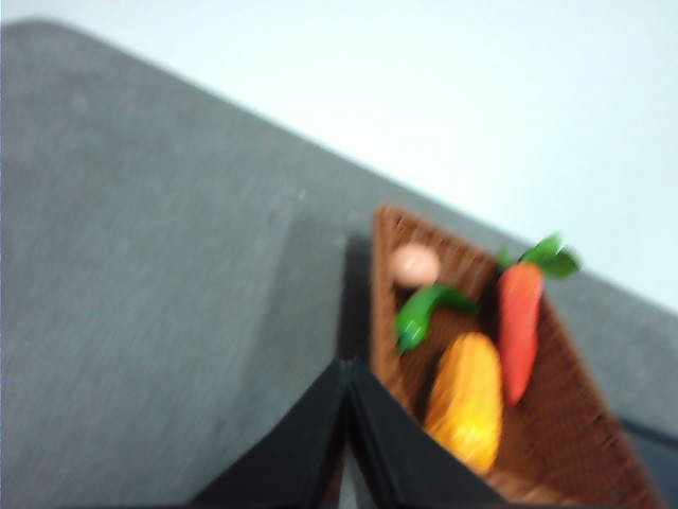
Prompt: how far away is the green vegetable near (x=424, y=308) from the camera in this shot
(Unit: centimetres) Digits only.
Response: 40.3

Prompt: Give the depth of pixel (x=477, y=126) relative to the camera. (Unit: centimetres) Digits only.
Response: 76.0

Prompt: Depth of the corn near (x=466, y=401) from the viewer (centimetres)? Digits only.
Response: 29.8

Prompt: Say the depth of pixel (x=558, y=411). (Unit: centimetres) Digits only.
Response: 37.9

Prompt: Find the distance between the red-orange carrot near (x=519, y=317) and the camera. (Unit: centimetres) Digits only.
Response: 44.5

Prompt: What's the camera's distance to the brown wicker basket near (x=381, y=277) (centimetres)? Digits only.
Response: 35.9

